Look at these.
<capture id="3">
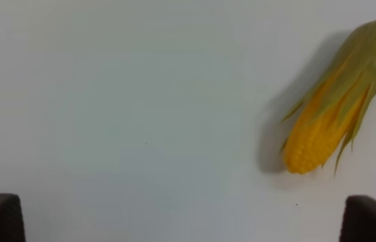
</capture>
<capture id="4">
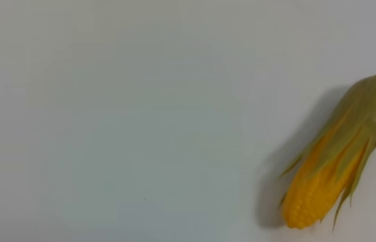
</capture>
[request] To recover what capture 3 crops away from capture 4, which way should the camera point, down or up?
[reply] Up
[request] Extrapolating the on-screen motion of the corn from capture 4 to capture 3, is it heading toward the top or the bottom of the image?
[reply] The top
